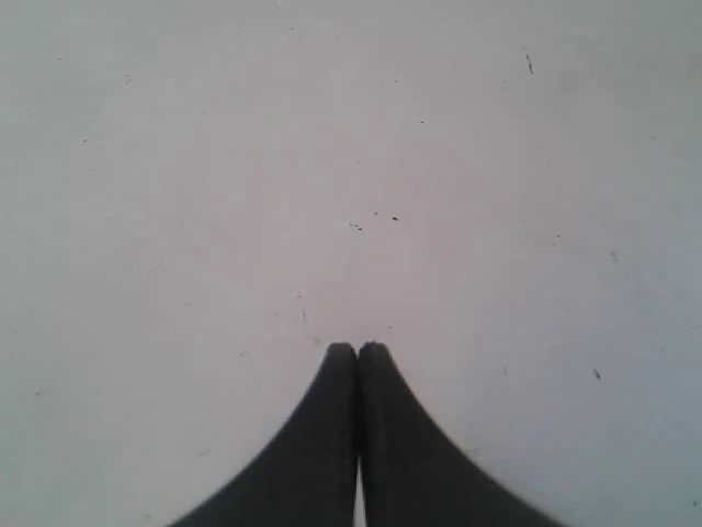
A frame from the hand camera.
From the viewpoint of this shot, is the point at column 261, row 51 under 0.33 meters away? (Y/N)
N

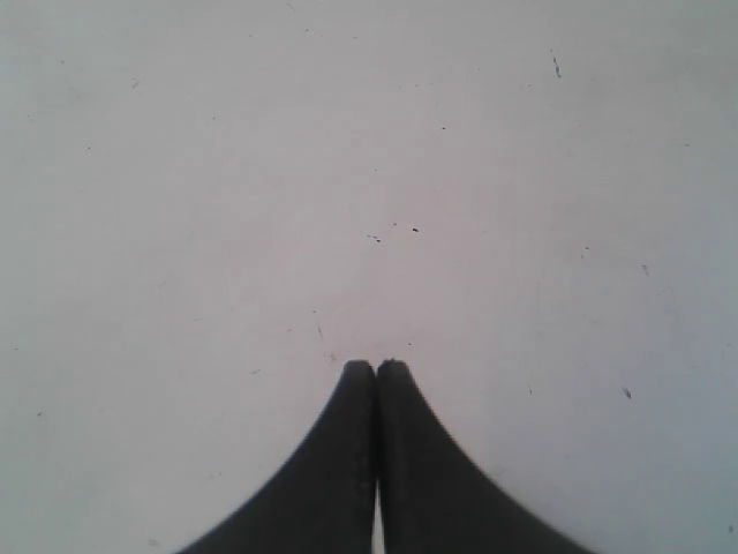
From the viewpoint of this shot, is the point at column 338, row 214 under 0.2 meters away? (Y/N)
N

